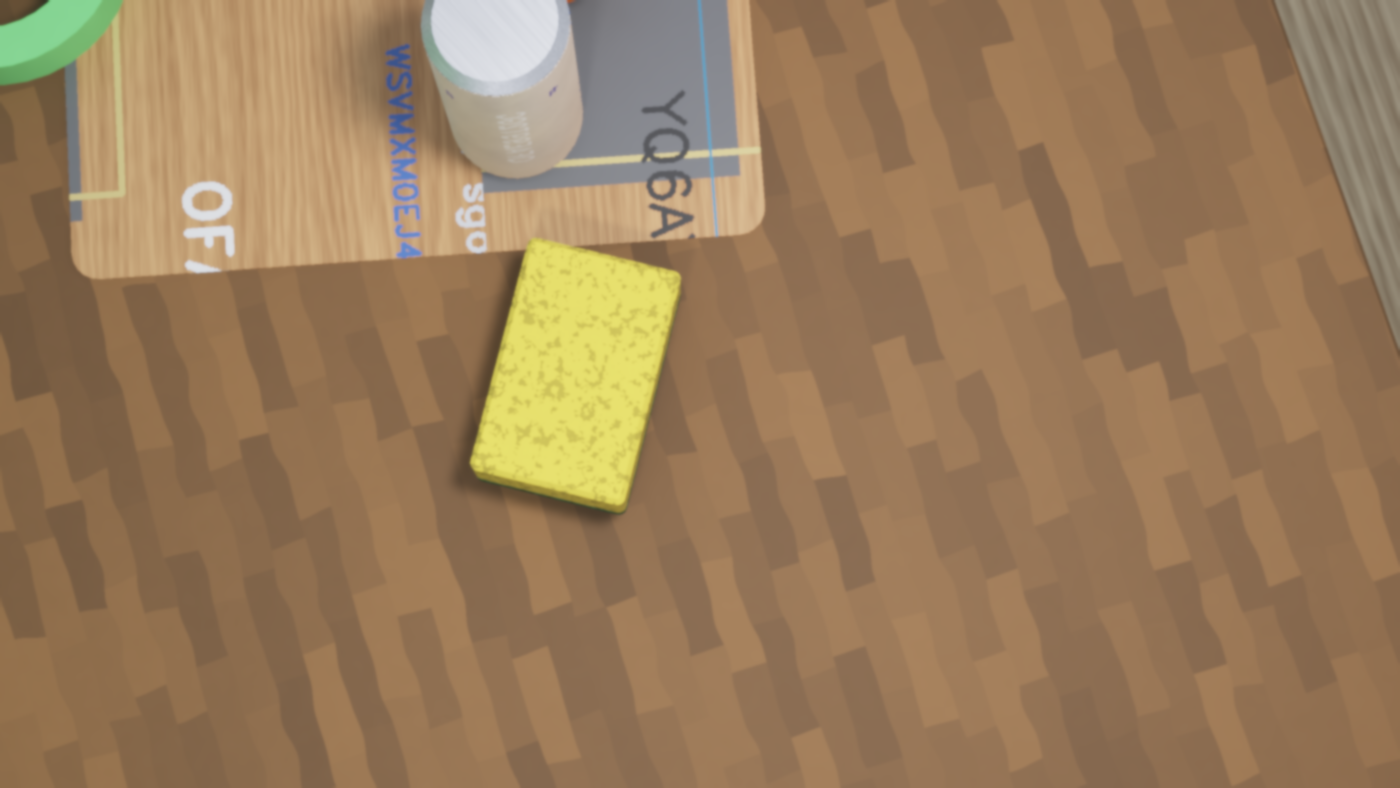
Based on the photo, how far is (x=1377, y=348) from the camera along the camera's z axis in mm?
1118

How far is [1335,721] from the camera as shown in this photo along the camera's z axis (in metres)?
1.09

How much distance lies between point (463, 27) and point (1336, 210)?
14.45 inches

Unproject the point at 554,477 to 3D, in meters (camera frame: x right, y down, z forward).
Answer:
(-0.055, 0.032, 1.071)

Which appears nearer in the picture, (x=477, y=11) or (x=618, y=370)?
(x=477, y=11)

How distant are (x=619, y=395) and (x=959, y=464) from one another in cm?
14.0

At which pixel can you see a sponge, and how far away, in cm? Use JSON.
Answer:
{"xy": [576, 376], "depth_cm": 107.7}

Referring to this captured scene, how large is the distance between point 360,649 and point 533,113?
0.22m

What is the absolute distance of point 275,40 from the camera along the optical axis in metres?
1.13

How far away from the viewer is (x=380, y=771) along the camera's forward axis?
108.9 centimetres

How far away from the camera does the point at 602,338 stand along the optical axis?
108.0 centimetres

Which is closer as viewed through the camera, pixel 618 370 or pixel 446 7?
pixel 446 7

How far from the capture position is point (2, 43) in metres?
1.11

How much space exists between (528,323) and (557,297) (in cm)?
1.5

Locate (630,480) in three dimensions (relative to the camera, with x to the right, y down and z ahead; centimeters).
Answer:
(-2.7, 3.3, 108.0)

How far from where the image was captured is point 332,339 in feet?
3.66

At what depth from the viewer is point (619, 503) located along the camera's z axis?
3.515 feet

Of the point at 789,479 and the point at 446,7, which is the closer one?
the point at 446,7
